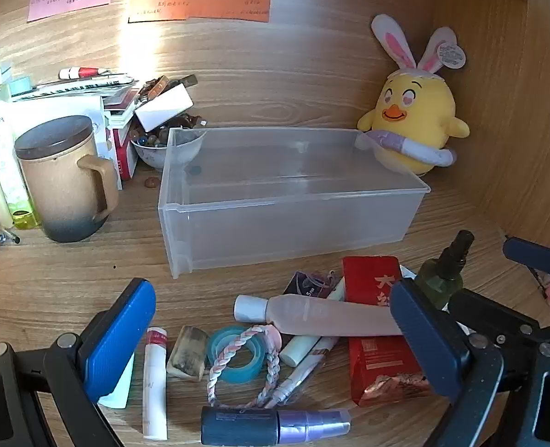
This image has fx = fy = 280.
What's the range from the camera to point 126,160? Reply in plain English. Approximately 0.316 meters.
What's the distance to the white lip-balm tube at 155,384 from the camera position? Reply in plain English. Roughly 0.149 meters from the viewpoint.
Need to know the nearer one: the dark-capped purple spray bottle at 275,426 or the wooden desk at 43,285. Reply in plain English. The dark-capped purple spray bottle, it seems.
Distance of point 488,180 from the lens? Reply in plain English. Roughly 0.357 meters.
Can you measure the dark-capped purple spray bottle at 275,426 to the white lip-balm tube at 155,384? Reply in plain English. 0.079 meters
